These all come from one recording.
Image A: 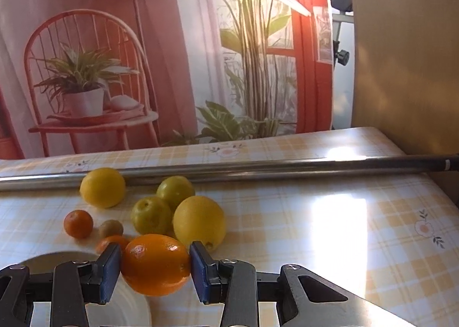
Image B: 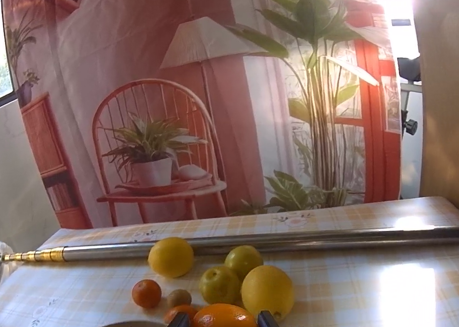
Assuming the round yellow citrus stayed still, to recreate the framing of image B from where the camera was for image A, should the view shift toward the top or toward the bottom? toward the top
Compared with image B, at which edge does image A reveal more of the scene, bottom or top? bottom
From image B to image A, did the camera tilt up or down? down
